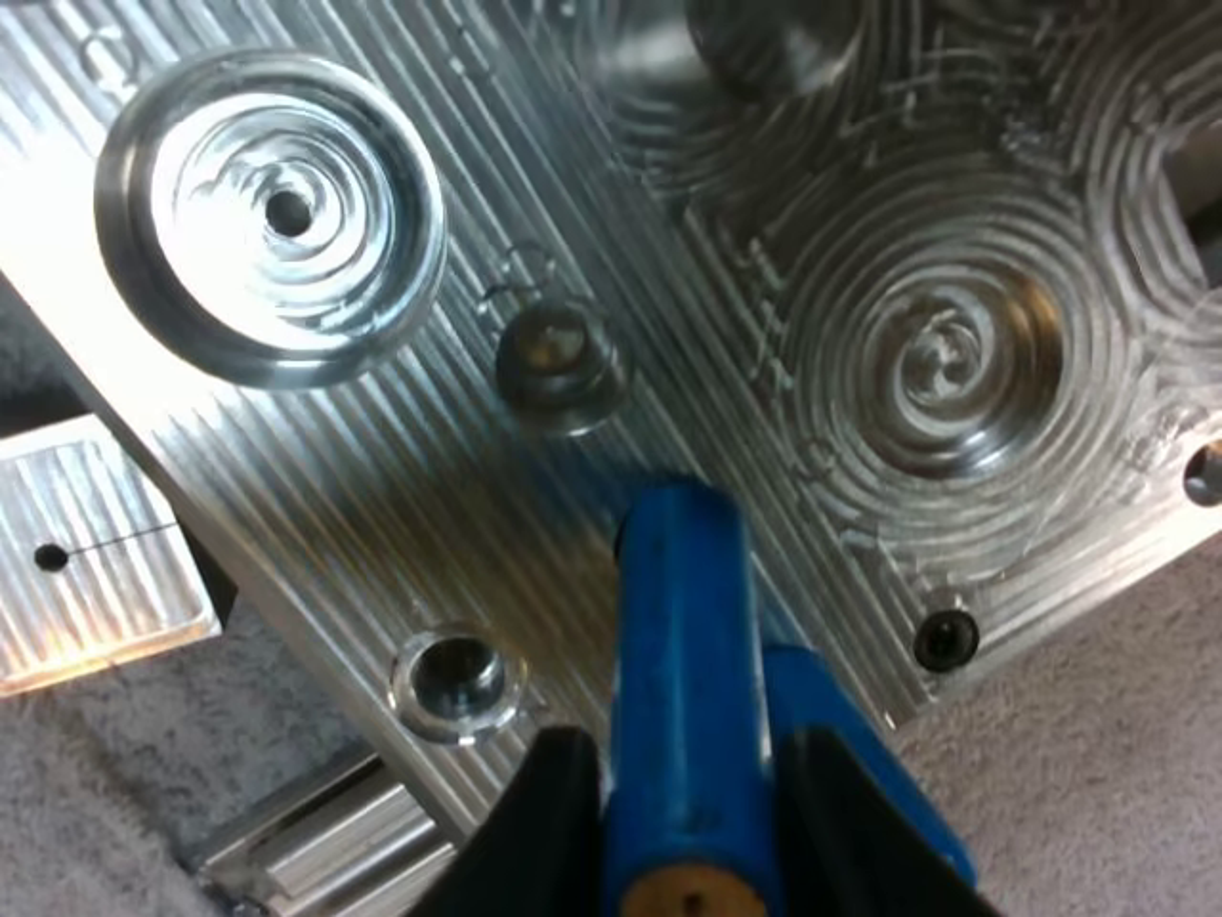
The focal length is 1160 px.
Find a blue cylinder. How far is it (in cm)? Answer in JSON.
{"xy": [690, 725], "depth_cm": 10.6}
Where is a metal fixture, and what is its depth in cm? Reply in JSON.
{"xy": [905, 297], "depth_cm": 15.7}
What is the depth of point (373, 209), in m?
0.14
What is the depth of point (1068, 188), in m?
0.16
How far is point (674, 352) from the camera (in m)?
0.15
